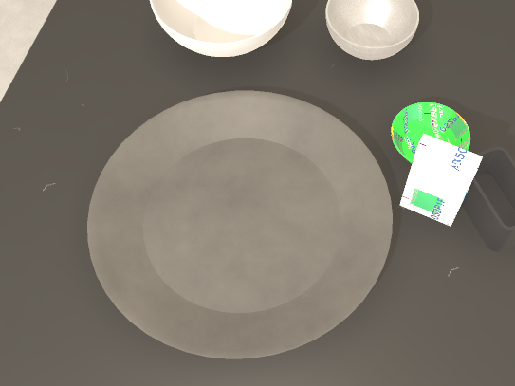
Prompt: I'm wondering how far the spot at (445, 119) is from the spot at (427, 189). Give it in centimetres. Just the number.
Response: 10.2

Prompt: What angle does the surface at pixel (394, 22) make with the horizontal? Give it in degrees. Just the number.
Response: 46

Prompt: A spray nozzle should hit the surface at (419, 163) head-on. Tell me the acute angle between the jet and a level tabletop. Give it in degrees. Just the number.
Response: 0

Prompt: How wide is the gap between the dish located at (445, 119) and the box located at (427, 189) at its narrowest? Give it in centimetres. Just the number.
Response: 1.9

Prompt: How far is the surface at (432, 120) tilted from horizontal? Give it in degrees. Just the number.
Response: 59

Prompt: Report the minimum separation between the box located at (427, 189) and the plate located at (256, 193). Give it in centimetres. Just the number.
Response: 1.1

